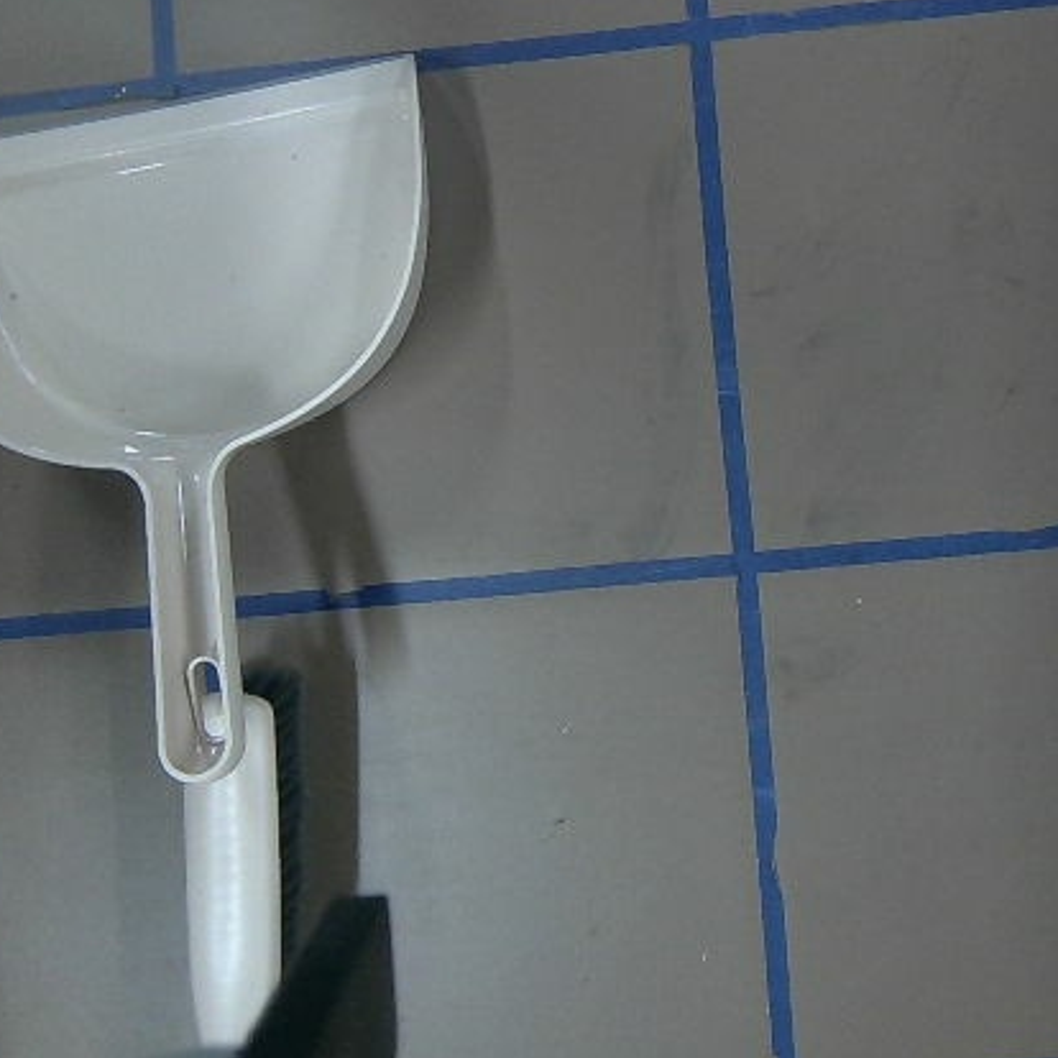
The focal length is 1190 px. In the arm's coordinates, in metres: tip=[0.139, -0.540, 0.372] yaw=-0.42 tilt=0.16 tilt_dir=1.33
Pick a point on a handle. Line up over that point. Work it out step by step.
Handle: pixel (187, 548)
Spot straight below the gripper: (722, 663)
Offset right in the image ≈ -0.211 m
Offset up in the image ≈ 0.056 m
Image right, in the arm's axes = (cos(yaw), sin(yaw)) = (cos(-0.42), sin(-0.42)) = (0.913, -0.408)
Image up, in the arm's axes = (-sin(yaw), cos(yaw)) = (0.408, 0.913)
Move = offset right × image right + offset up × image up = -0.211 × (0.913, -0.408) + 0.056 × (0.408, 0.913) = (-0.170, 0.137) m
Target = tip + move = (0.139, -0.540) + (-0.170, 0.137) = (-0.031, -0.403) m
Distance to move = √((-0.170)² + 0.137²) = 0.218 m
Lined up already (within 0.02 m)? 0.218 ≥ 0.02, so no
